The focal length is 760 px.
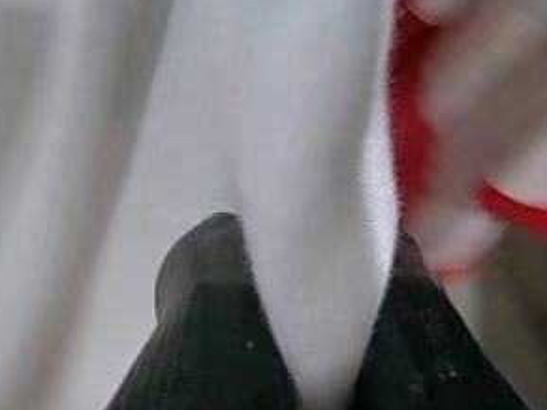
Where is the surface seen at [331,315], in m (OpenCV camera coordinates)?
(0.005, 0.009, 0.066)

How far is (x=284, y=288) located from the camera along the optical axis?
0.066 m

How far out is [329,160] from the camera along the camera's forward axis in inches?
2.54

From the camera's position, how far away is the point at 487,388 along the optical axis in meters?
0.063

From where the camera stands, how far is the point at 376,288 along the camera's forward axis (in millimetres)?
65

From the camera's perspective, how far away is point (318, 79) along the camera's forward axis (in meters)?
0.063

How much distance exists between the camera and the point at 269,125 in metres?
0.065

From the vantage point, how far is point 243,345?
63 millimetres

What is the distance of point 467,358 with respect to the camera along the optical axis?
65 mm

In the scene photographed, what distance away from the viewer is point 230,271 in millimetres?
67
